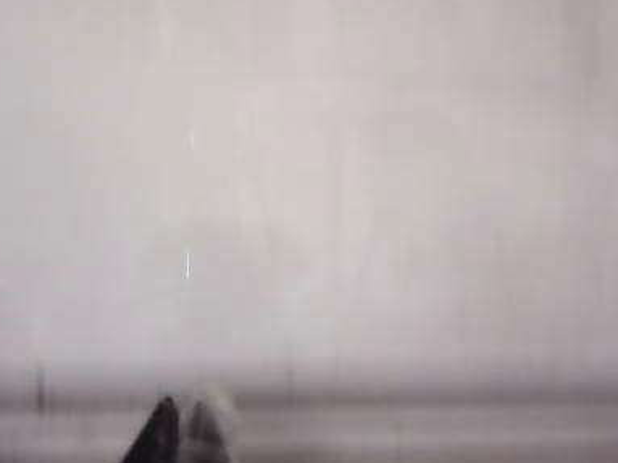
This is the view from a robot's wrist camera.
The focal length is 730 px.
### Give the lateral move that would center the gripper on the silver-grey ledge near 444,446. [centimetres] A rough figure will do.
Right 11 cm

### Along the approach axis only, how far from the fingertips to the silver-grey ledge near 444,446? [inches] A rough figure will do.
8 in

